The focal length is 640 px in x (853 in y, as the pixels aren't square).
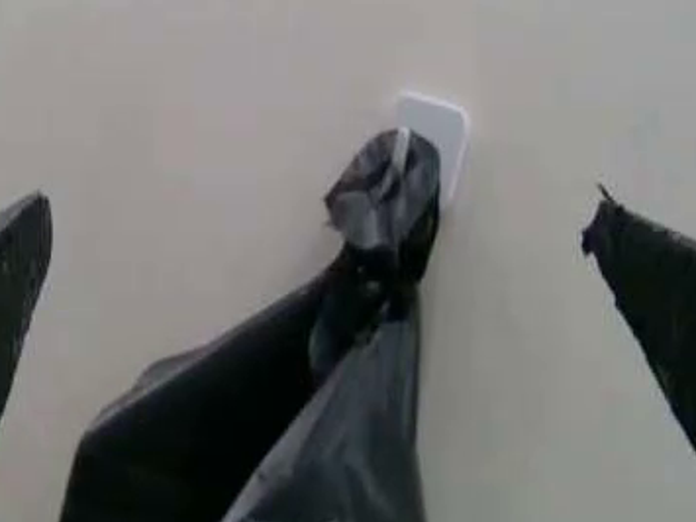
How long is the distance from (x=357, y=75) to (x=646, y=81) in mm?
169

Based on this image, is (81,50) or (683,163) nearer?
(683,163)

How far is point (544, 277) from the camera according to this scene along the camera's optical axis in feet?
1.24

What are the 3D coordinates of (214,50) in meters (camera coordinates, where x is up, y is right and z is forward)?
(0.123, -0.104, 0.478)

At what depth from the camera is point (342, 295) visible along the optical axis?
0.38 m

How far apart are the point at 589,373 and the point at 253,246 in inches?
8.37

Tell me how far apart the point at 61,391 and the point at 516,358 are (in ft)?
1.08

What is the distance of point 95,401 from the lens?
0.46 metres

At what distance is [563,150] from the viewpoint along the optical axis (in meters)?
0.38

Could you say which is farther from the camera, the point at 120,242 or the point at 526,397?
the point at 120,242

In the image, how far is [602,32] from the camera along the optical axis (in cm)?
38.8

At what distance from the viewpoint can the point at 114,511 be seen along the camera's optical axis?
1.147 ft

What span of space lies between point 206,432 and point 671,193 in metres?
0.27

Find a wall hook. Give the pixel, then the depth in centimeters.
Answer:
(430, 132), 40.4 centimeters

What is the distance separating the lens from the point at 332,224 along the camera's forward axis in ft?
1.26

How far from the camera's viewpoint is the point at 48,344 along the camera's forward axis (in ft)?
1.58

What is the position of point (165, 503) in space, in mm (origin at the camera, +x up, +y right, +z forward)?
(-101, -103, 350)

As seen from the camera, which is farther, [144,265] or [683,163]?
[144,265]
